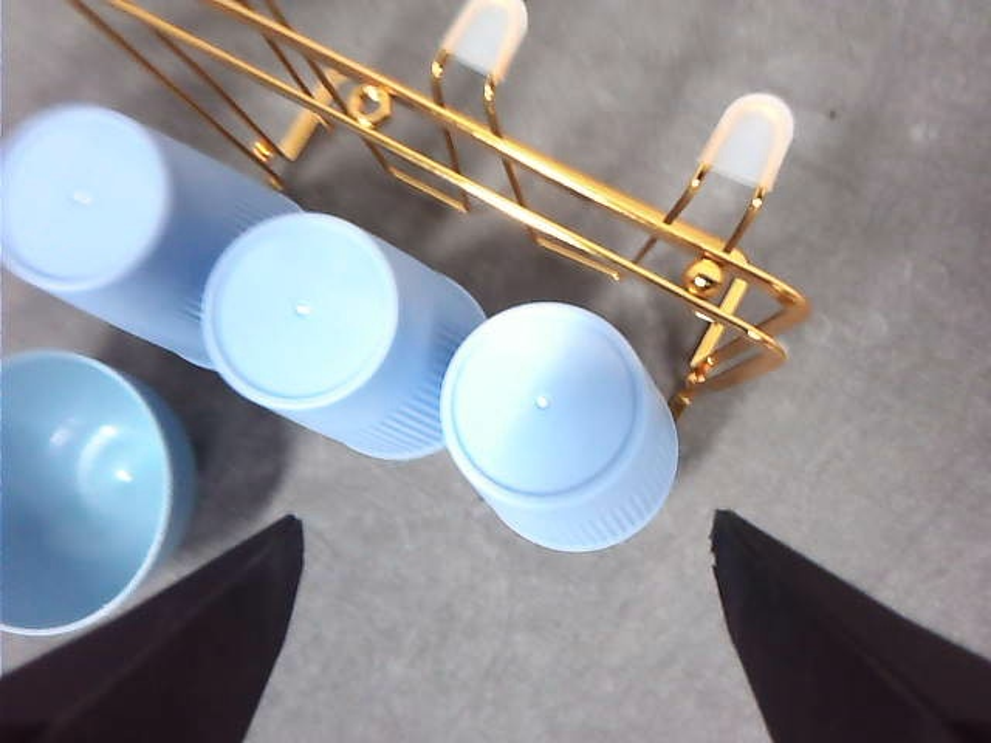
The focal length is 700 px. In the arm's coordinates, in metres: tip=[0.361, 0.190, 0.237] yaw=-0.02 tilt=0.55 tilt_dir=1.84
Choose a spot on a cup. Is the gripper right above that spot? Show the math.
Cup: at (121, 217)
Spot straight below the gripper: (550, 516)
Error right in the picture ~ -0.123 m
Error up in the picture ~ 0.084 m
Picture right, in the arm's axes = (cos(yaw), sin(yaw)) = (cos(-0.02), sin(-0.02)) = (1.000, -0.020)
Picture up, in the arm's axes = (-sin(yaw), cos(yaw)) = (0.020, 1.000)
Move = error right * picture right + error up * picture up = -0.123 * (1.000, -0.020) + 0.084 * (0.020, 1.000) = (-0.121, 0.086) m
Goal = tip + move = (0.361, 0.190) + (-0.121, 0.086) = (0.240, 0.276) m
Distance to move = sqrt((-0.121)**2 + 0.086**2) = 0.148 m
Lined up (within 0.02 m)? 0.148 >= 0.02, so no
